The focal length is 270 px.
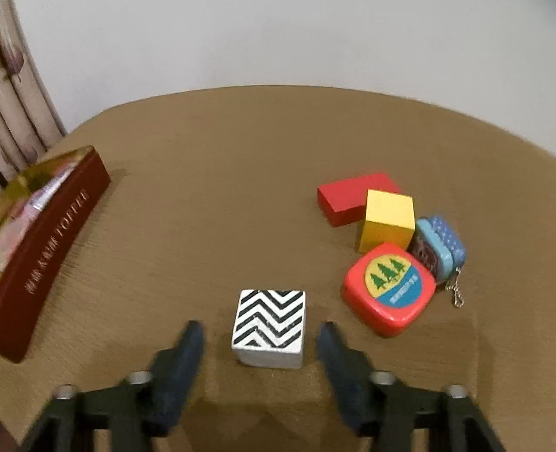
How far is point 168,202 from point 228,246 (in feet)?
0.27

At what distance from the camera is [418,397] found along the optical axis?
0.06 m

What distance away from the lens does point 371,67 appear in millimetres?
403

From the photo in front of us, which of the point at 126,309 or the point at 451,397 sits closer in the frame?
the point at 451,397

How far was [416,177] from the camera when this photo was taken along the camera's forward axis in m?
0.21

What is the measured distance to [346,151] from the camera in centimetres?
24.3

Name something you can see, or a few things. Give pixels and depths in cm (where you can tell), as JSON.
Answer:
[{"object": "tin", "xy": [50, 242]}, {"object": "red block", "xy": [351, 203], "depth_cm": 17.5}, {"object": "red tape measure", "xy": [390, 287]}, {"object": "yellow cube", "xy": [388, 220], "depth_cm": 14.2}, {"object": "chain", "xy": [457, 298]}]

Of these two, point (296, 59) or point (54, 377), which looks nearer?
point (54, 377)

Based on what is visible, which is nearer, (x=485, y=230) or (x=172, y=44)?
(x=485, y=230)

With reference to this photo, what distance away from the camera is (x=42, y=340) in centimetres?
12.1

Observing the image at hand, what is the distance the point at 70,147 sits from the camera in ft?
1.32

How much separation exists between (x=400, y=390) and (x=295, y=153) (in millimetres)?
219

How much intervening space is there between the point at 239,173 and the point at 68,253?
17.4cm

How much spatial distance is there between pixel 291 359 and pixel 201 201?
14.5cm

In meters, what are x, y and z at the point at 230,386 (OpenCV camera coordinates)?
(-0.022, 0.076, 0.107)

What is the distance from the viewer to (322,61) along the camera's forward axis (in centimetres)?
42.8

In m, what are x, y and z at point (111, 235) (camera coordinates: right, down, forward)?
(-0.140, 0.005, 0.190)

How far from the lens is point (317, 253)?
0.523 ft
